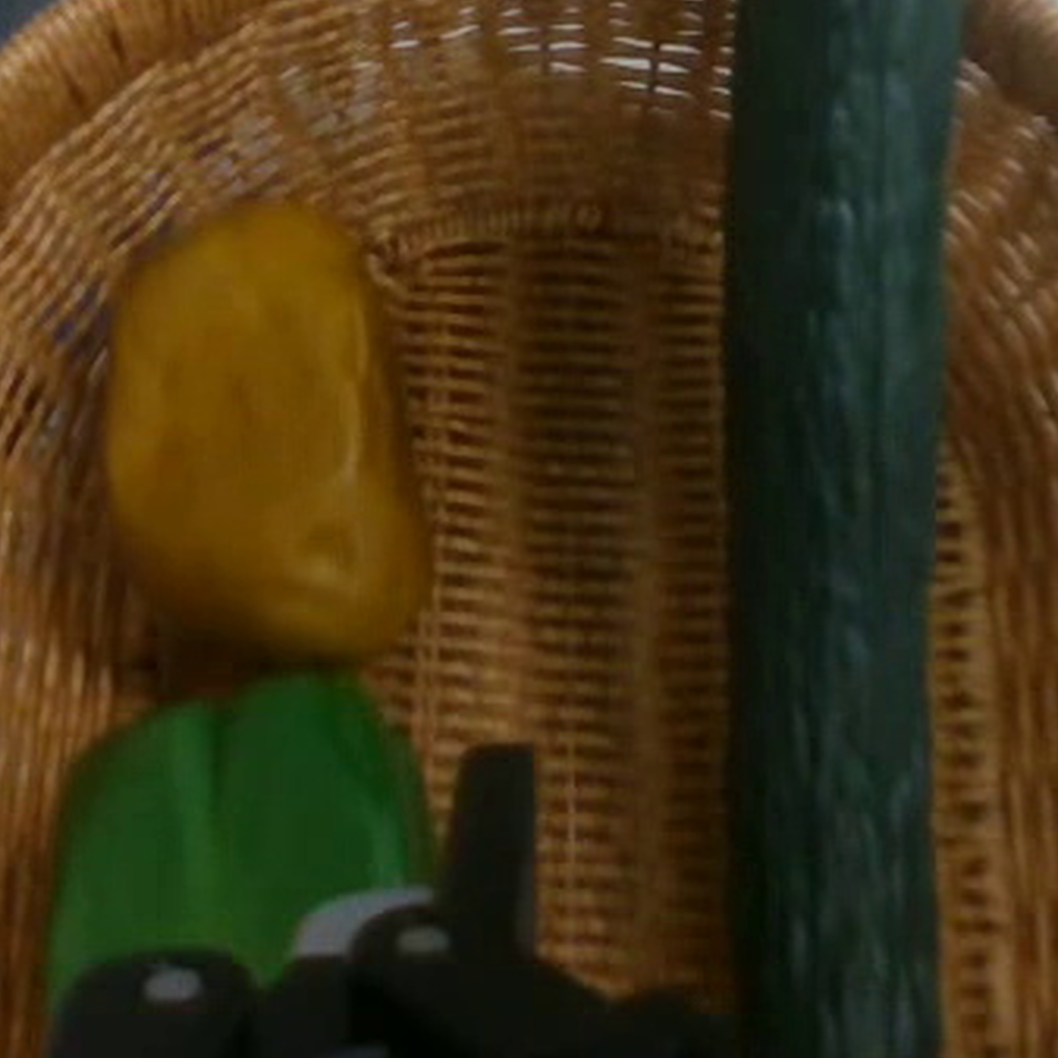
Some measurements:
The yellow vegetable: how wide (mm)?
54 millimetres

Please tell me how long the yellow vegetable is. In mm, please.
86 millimetres

